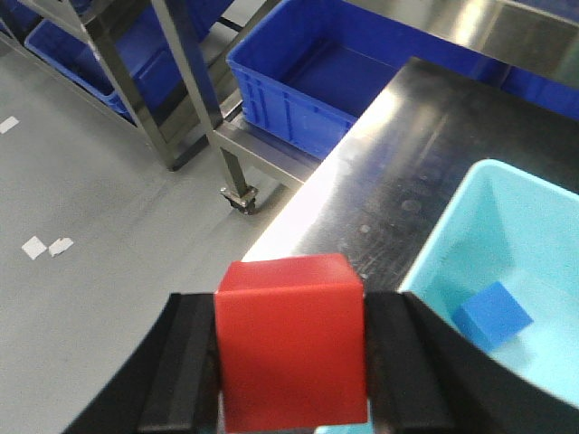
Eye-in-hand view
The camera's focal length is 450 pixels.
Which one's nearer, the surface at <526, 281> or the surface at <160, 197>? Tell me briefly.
The closer one is the surface at <526, 281>.
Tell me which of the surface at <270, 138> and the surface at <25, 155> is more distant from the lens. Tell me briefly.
The surface at <25, 155> is deeper.
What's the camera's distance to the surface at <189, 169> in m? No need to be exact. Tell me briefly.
It's 1.4 m away.
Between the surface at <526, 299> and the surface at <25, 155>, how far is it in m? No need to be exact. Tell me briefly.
roughly 1.6 m
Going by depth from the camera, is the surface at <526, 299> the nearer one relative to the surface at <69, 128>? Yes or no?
Yes.
